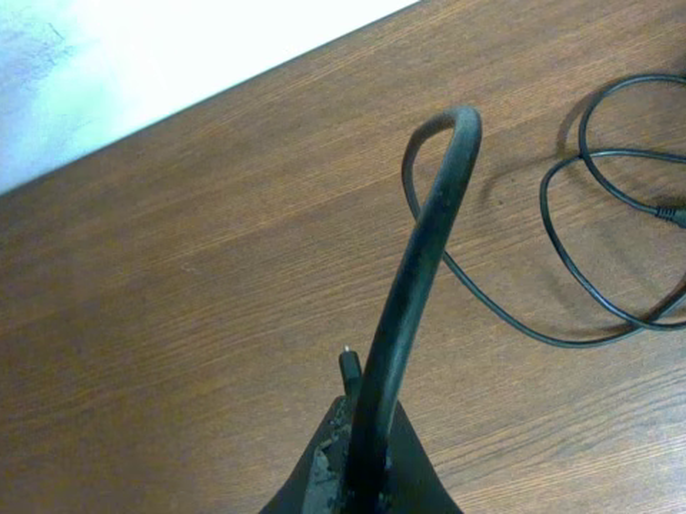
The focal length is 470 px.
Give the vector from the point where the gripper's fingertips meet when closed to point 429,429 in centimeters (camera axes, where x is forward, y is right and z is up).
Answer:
(29.8, 6.9, -11.4)

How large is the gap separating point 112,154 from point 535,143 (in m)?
0.429

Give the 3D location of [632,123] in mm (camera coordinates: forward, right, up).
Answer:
(373, 244, 113)

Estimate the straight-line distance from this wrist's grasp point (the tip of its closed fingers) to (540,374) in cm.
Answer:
32.6

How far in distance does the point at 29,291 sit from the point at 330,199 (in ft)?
1.144

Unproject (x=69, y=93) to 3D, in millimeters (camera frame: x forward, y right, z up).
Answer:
(426, -242, 145)

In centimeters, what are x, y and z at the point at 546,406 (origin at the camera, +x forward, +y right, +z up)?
(36.9, 16.7, -12.3)

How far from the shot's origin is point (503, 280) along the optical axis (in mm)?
389

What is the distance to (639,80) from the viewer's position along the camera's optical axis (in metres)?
0.374

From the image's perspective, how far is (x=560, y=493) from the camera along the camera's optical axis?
360mm

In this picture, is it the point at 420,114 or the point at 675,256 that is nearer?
the point at 675,256

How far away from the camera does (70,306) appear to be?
504mm

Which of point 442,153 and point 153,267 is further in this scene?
point 153,267

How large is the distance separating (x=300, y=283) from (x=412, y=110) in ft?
0.626

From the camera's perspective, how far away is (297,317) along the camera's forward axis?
0.435 metres

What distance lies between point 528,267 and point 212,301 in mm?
295

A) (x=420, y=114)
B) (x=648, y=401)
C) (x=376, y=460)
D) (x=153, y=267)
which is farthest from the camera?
(x=153, y=267)

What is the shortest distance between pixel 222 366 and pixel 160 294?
9.8cm

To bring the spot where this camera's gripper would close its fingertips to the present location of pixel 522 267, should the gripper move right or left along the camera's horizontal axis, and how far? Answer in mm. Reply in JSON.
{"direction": "right", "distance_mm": 147}

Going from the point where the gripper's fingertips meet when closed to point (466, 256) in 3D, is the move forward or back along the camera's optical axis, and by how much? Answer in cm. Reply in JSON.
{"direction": "forward", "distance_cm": 30.4}

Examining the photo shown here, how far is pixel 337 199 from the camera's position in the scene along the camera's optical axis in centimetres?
43.7

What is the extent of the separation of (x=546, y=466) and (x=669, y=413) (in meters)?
0.104

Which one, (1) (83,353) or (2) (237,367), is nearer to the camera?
(2) (237,367)

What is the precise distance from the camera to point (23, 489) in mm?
495

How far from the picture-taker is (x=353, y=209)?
0.432m

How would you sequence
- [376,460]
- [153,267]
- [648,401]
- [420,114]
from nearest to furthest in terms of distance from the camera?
[376,460] → [648,401] → [420,114] → [153,267]

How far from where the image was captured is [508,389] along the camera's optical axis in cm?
37.9
